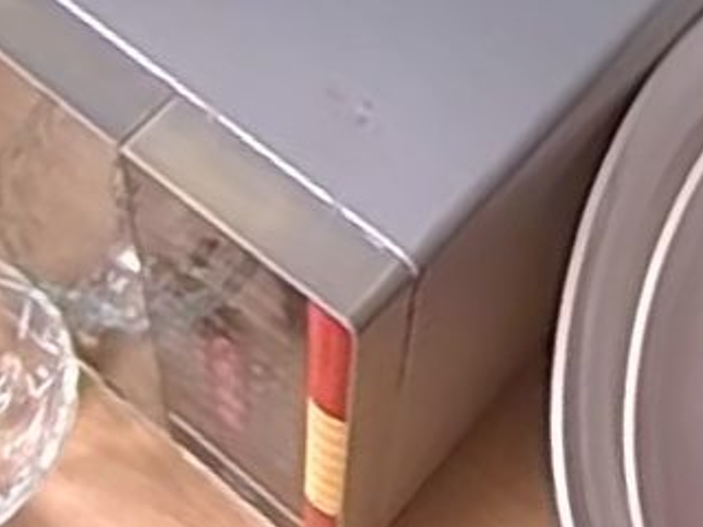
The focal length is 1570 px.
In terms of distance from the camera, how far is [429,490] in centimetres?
73.1

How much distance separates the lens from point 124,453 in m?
0.751

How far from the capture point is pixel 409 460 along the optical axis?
0.683 m

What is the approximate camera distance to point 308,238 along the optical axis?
0.488 metres

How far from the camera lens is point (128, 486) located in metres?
0.742

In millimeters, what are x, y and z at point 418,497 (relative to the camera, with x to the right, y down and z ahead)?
(31, 107, 731)

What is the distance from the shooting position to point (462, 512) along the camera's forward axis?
730 mm

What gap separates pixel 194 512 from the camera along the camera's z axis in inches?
28.96

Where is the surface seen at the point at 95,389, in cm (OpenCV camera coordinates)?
(-12.2, 6.0, 76.1)

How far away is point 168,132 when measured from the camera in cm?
50.3

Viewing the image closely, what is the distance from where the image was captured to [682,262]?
58.3 cm
